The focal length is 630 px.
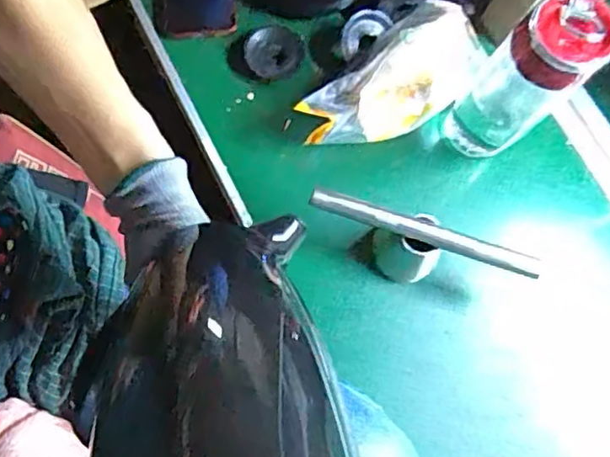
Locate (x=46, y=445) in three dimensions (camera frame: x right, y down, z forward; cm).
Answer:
(-21.3, 18.0, 47.8)

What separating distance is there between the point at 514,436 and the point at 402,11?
0.421m

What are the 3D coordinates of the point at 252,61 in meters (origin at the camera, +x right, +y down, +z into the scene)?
(-0.058, -0.169, 0.649)

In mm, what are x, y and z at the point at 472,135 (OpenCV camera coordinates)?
(153, -87, 650)

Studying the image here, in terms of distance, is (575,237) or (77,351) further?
(575,237)

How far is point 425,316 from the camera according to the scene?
2.027ft

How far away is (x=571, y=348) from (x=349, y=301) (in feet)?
0.693

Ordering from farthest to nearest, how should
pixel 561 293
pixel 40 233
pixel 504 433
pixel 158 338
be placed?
pixel 561 293 → pixel 504 433 → pixel 40 233 → pixel 158 338

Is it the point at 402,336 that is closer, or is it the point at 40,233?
the point at 40,233

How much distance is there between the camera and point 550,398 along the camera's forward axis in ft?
2.024

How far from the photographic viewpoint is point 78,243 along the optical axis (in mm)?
501

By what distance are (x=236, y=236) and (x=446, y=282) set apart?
311 millimetres

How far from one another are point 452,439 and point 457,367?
0.066m

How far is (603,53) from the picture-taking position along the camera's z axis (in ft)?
1.691

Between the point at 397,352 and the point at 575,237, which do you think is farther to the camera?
the point at 575,237

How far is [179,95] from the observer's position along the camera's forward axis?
25.05 inches

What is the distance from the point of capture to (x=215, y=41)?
0.659 m

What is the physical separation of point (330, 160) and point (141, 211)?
0.284 m

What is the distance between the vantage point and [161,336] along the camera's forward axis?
39.2cm

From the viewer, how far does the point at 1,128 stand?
24.63 inches

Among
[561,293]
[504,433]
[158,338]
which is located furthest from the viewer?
[561,293]

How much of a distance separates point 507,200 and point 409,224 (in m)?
0.149

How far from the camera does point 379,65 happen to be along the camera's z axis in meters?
0.610
